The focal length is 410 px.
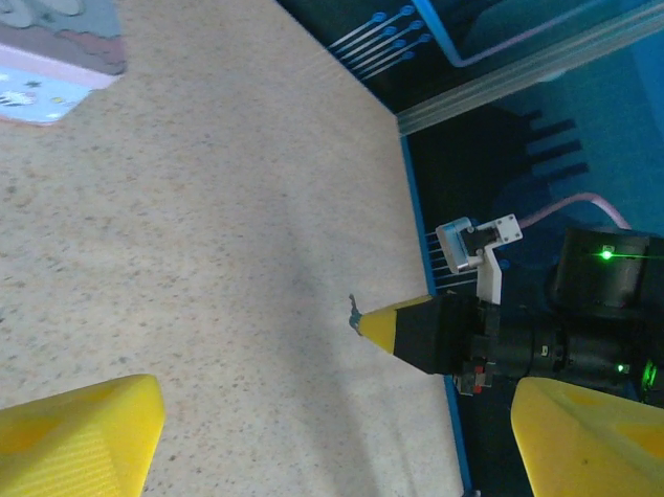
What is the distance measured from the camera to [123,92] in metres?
0.30

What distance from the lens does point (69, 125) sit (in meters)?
0.26

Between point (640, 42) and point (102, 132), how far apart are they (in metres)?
0.83

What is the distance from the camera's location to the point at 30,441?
71mm

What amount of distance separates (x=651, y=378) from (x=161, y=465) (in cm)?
33.0

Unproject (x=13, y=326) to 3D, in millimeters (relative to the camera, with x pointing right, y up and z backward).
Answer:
(-169, -42, -213)

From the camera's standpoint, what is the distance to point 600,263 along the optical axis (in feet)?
0.94

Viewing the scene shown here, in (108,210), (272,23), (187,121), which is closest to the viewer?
(108,210)

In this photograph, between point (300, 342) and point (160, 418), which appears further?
point (300, 342)

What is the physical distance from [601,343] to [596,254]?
6.7 cm

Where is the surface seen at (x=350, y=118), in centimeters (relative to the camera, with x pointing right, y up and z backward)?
(2.9, 20.6, -64.8)

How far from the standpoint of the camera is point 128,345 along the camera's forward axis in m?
0.26

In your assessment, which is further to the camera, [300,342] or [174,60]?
[300,342]

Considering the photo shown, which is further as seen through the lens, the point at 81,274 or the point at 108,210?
the point at 108,210

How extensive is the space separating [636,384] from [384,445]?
11.56 inches

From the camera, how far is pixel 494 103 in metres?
0.80

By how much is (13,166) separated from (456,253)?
11.89 inches

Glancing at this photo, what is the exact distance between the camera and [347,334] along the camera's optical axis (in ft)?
1.59

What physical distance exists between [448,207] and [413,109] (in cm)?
22.4

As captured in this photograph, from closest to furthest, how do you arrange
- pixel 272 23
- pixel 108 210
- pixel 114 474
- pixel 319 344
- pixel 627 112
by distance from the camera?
1. pixel 114 474
2. pixel 108 210
3. pixel 319 344
4. pixel 272 23
5. pixel 627 112

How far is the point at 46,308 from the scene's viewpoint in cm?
22.8

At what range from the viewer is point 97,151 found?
0.28 meters

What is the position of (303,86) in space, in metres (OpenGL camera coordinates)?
(-0.039, 0.217, -0.543)
